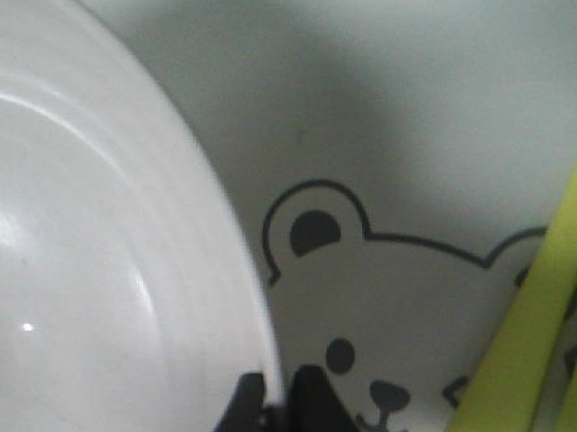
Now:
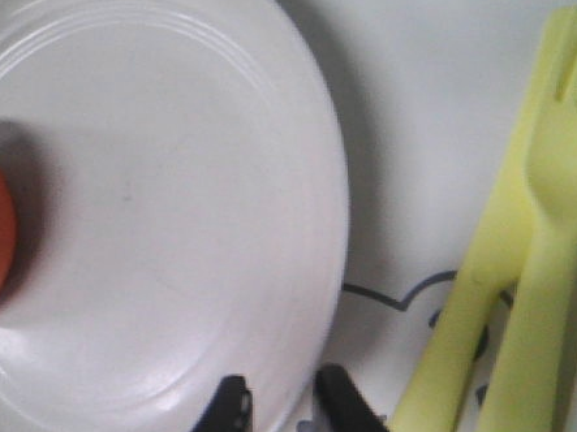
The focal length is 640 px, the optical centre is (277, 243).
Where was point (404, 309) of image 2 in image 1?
[487, 266]
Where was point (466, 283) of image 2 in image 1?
[557, 241]
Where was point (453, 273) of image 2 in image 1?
[544, 230]
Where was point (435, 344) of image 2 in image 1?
[523, 302]
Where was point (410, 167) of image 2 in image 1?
[495, 116]
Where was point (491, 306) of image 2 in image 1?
out of view
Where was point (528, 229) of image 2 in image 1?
out of view
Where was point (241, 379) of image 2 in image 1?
on the gripper
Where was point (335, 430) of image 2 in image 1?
on the gripper
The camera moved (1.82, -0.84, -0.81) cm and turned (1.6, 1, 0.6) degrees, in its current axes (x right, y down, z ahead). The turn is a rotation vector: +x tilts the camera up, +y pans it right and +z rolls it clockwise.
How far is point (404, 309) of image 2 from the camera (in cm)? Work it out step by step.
Same point in image 1: (487, 266)
Lens distortion: small
With the camera's turn undone = (487, 266) rotated by (-1.6, -1, -0.6) degrees = (475, 282)
Shift in x = 475 - 404 = 71 px
Pixels from centre = 475 - 277 = 198 px
Depth = (focal length * move right - pixels from centre * move ahead) / shift = (640 * 1.82 - 198 * (-0.81)) / 71 = (1164.8 - (-160.38)) / 71 = 1325.18 / 71 = 18.7 cm
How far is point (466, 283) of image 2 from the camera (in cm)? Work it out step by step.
Same point in image 1: (557, 241)
Lens distortion: small
With the camera's turn undone = (557, 241) rotated by (-1.6, -1, -0.6) degrees = (544, 256)
Shift in x = 544 - 466 = 78 px
Pixels from centre = 544 - 277 = 267 px
Depth = (focal length * move right - pixels from centre * move ahead) / shift = (640 * 1.82 - 267 * (-0.81)) / 78 = (1164.8 - (-216.27)) / 78 = 1381.07 / 78 = 17.7 cm
